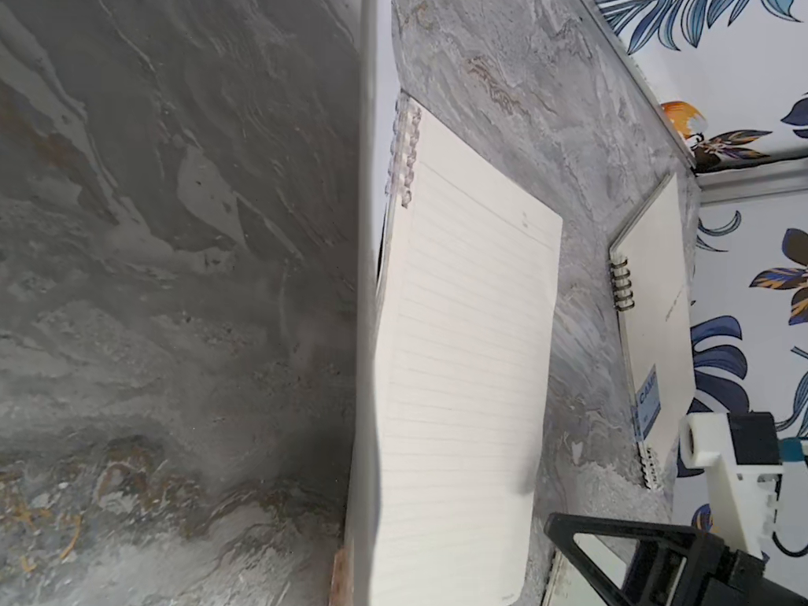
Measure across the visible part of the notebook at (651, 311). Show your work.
True span: about 26.7 cm
Opposite edges: (643, 204), (664, 463)
Apparent span = sqrt((664 - 643)^2 + (463 - 204)^2) = 260 px
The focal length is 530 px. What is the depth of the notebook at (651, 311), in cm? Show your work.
Depth = focal length * true span / apparent span = 530 * 26.7 / 260 = 54.4 cm
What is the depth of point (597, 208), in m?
0.441
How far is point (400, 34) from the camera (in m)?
0.263
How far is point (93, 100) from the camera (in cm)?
16.6
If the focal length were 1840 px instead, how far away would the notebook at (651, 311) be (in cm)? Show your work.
Depth = focal length * true span / apparent span = 1840 * 26.7 / 260 = 189.0 cm
